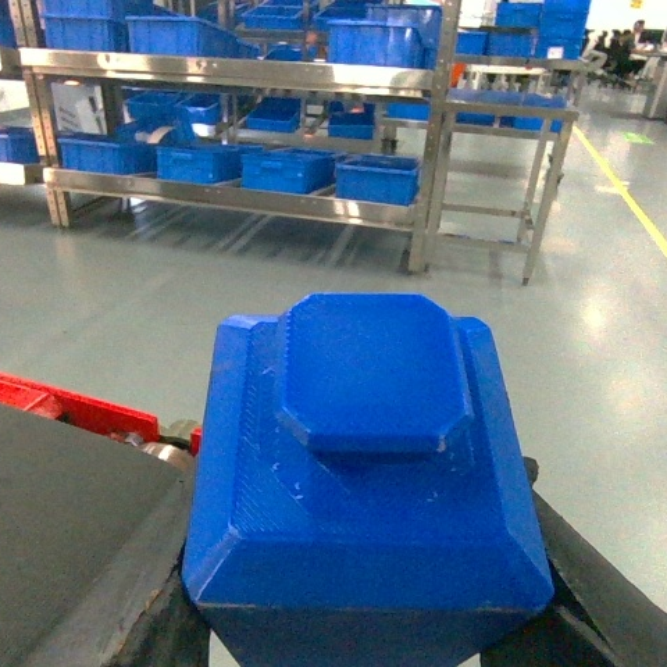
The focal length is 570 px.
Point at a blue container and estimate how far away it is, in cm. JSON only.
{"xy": [366, 531], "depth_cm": 6.2}
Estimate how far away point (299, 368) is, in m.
0.066
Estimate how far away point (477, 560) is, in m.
0.062
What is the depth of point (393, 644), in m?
0.072
